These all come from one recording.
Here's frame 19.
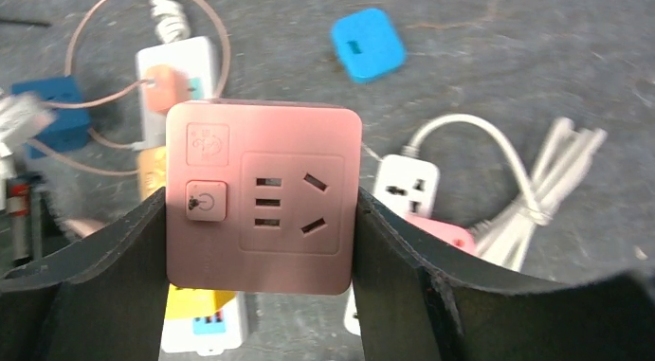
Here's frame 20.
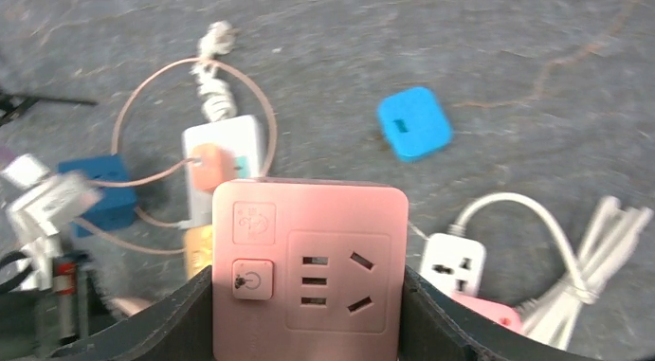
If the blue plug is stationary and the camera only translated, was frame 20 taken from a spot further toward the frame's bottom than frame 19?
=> no
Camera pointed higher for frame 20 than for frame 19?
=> yes
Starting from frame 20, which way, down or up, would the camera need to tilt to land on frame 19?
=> down
